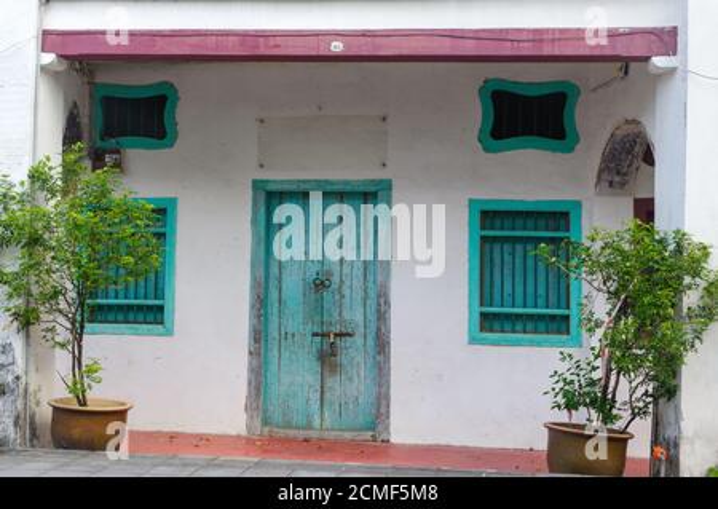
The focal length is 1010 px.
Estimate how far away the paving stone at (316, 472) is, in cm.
704.7
